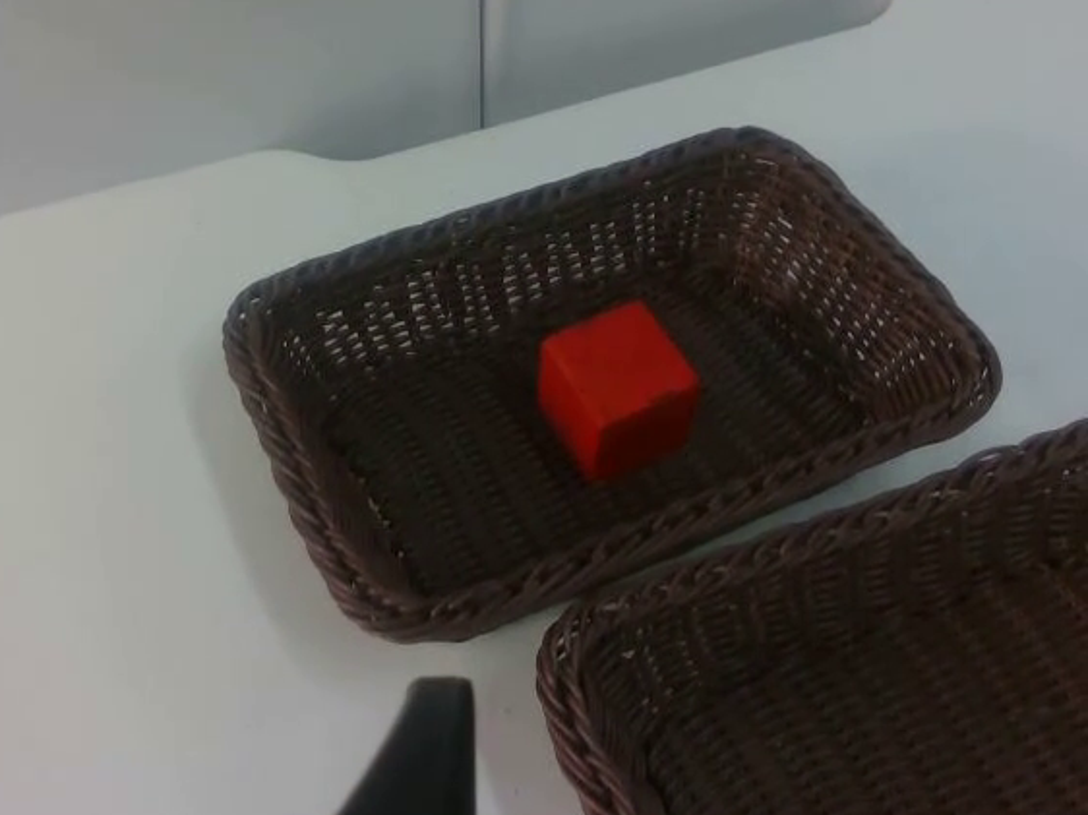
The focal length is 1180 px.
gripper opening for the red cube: 6 centimeters.
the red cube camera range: 48 centimeters.
